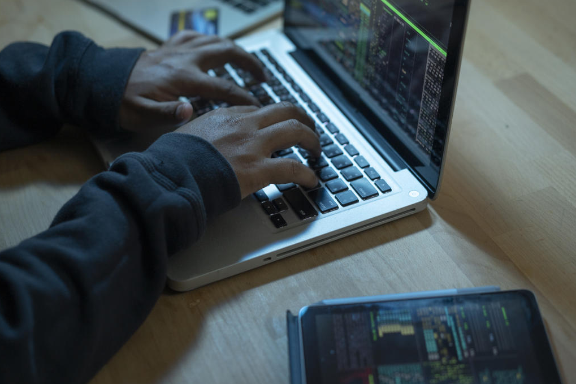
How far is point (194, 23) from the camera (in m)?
0.99
